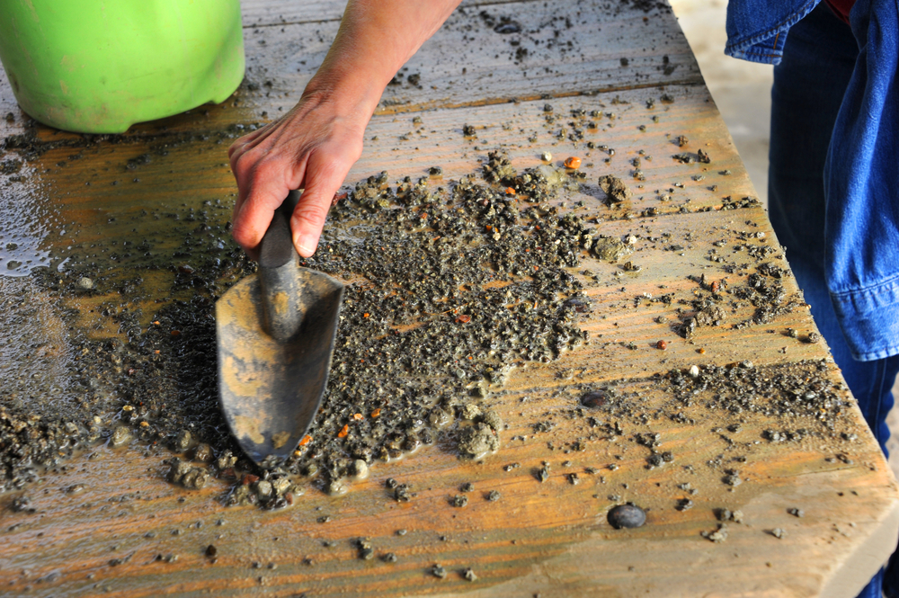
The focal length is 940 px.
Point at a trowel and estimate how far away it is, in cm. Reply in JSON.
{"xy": [275, 344], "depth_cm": 65.4}
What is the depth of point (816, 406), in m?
0.609
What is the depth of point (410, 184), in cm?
76.6
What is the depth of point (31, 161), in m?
0.794
